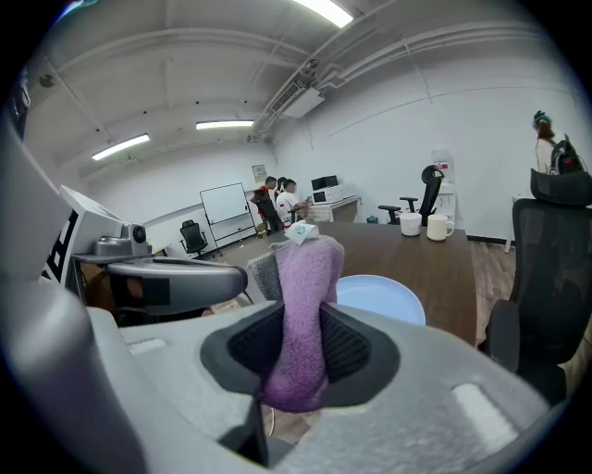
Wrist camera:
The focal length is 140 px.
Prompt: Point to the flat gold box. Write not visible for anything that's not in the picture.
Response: not visible

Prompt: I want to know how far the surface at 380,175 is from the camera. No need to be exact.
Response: 238 centimetres

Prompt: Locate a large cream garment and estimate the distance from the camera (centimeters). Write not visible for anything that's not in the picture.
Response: not visible

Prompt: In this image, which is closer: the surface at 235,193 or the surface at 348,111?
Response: the surface at 348,111

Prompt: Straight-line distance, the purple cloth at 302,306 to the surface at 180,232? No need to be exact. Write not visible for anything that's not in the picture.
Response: 441 centimetres

